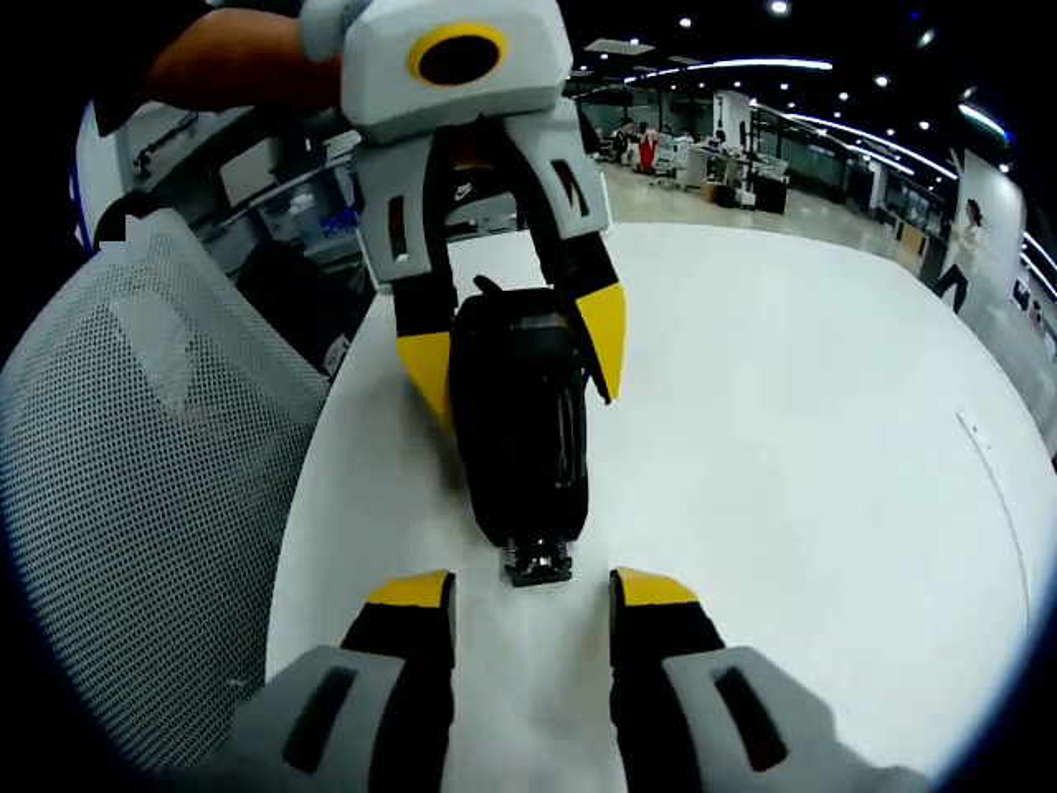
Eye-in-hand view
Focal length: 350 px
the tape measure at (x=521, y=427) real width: 4.7cm
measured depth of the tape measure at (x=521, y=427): 10.8cm
